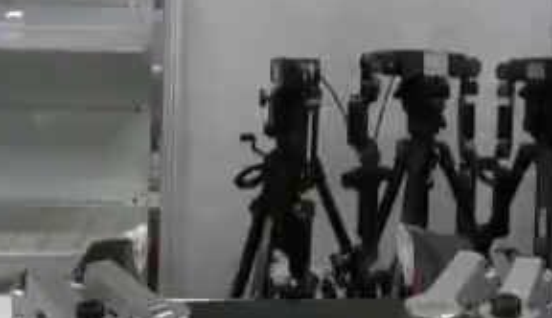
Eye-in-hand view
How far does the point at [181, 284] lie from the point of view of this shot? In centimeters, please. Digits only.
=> 160.3
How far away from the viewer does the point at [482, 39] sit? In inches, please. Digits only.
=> 67.6
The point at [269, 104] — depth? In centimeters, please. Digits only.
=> 121.7
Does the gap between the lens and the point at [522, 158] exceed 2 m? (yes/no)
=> no
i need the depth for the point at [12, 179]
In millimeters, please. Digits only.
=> 1364
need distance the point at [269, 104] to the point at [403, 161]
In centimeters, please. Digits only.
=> 28.4
